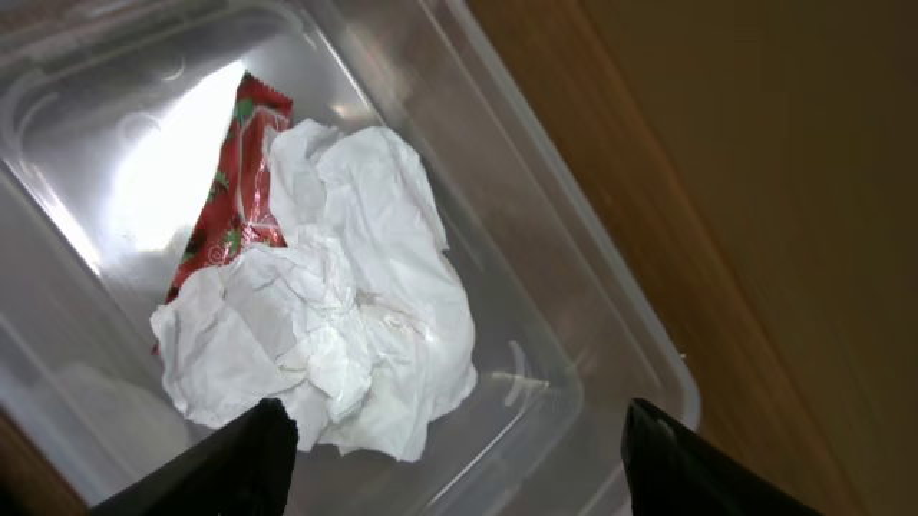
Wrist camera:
Is the red wrapper within a radius of 10 cm around the gripper fingertips? Write 1 for yes and 0 for no. Answer: 0
